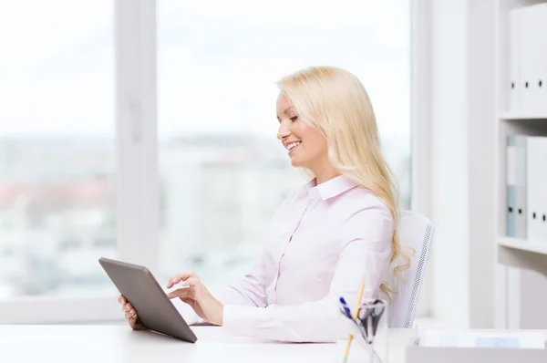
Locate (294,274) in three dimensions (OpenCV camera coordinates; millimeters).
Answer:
(52, 237, 2133)

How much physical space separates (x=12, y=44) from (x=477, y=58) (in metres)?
1.91

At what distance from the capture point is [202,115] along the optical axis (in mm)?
3598

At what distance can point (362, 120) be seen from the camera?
2.13m

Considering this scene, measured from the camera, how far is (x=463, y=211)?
350 centimetres

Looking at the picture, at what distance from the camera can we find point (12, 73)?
3.45 m

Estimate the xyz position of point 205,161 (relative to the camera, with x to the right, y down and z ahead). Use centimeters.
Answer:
(-29, -8, 362)

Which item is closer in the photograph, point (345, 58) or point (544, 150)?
point (544, 150)

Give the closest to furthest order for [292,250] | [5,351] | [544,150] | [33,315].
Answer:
1. [5,351]
2. [292,250]
3. [544,150]
4. [33,315]

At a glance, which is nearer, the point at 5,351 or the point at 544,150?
the point at 5,351

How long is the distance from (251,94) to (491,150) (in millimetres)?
1044

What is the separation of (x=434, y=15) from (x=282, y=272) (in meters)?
1.97

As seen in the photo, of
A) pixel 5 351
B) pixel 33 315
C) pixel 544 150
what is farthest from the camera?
pixel 33 315

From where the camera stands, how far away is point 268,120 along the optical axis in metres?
3.66

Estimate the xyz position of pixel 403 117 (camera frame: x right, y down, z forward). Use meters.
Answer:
(0.58, -0.29, 3.79)

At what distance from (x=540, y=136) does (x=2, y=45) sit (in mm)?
2139

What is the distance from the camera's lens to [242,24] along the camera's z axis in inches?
143

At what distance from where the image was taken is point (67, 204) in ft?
11.5

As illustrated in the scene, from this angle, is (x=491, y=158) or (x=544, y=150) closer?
(x=544, y=150)

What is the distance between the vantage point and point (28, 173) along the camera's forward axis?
11.3 ft

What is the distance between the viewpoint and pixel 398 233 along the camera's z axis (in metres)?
2.13

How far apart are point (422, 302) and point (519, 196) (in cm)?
105

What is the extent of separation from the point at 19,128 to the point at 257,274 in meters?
1.57
